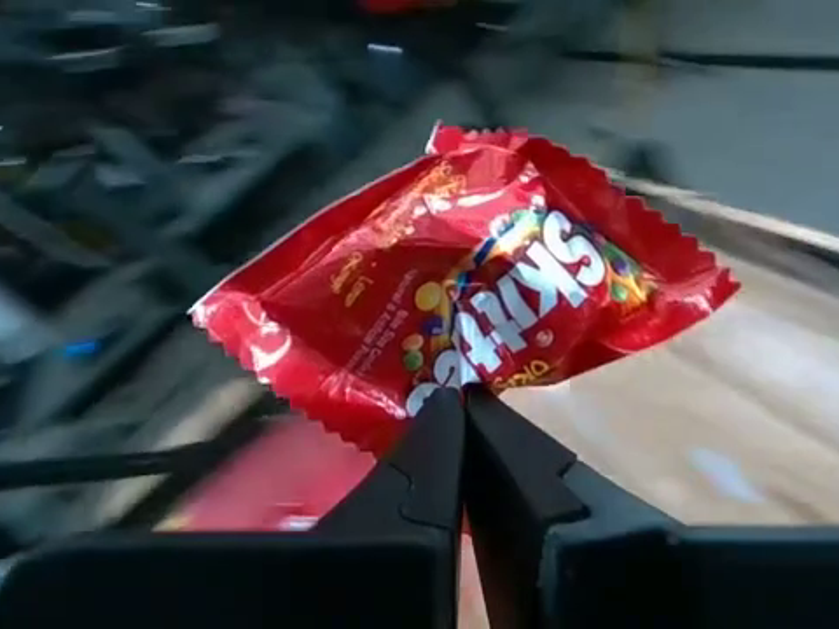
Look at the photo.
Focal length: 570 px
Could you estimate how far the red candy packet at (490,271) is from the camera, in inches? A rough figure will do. It's 4 inches away.
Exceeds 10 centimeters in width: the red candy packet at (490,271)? no
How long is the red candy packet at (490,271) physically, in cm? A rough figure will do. Around 8 centimeters, longest side.
